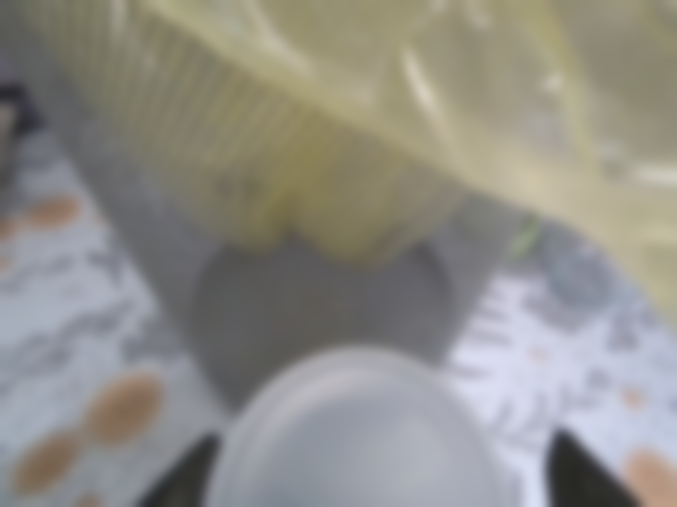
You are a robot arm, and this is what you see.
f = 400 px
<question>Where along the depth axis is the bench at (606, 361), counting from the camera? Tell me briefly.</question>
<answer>Somewhere near 28.5 centimetres.</answer>
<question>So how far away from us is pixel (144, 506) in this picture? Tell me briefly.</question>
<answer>7.8 centimetres or so.</answer>
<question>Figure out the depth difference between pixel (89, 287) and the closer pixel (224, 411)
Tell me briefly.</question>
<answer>Looks like 5.6 centimetres.</answer>
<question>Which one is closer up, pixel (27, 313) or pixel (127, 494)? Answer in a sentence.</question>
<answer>Pixel (127, 494) is nearer the lens.</answer>
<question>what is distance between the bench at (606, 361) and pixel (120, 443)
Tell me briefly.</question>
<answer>Approximately 32.7 centimetres.</answer>
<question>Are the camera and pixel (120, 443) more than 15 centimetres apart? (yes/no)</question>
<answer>yes</answer>
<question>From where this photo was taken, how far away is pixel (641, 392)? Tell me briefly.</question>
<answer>About 27.1 centimetres from the camera.</answer>
